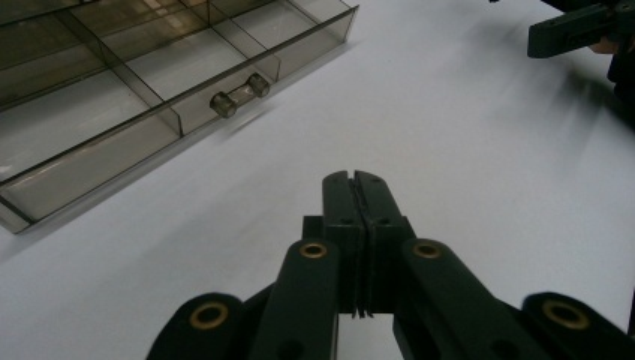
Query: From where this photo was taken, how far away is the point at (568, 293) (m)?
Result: 0.174
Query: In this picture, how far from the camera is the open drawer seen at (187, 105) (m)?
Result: 0.157
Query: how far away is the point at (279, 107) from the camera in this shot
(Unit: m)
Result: 0.201
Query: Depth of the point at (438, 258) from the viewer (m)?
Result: 0.069
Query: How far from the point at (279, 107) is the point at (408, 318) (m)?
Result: 0.156
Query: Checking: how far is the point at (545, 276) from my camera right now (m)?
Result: 0.176
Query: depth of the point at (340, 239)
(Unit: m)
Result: 0.079
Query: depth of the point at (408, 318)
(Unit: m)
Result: 0.072
